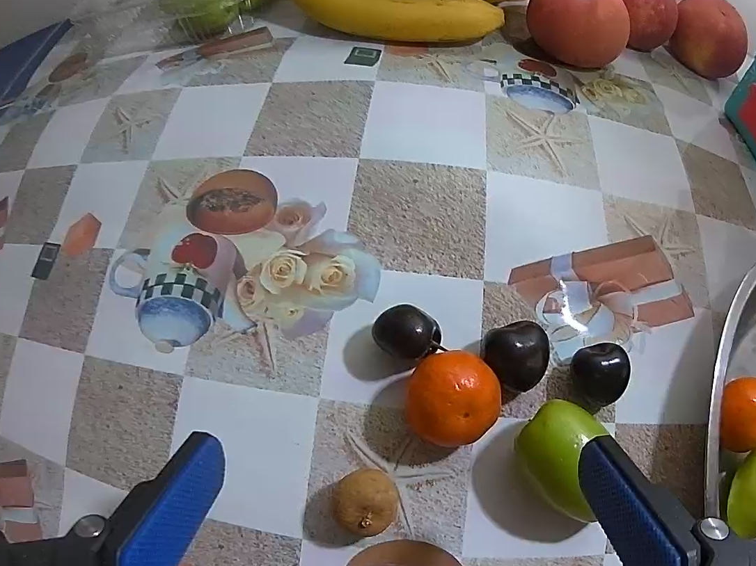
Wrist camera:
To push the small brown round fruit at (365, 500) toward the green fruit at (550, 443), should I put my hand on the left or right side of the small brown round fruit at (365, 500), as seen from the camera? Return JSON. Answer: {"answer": "left"}
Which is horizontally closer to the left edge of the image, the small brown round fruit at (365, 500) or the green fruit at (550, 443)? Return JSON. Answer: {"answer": "the small brown round fruit"}
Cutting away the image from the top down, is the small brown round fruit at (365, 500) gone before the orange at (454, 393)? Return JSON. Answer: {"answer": "no"}
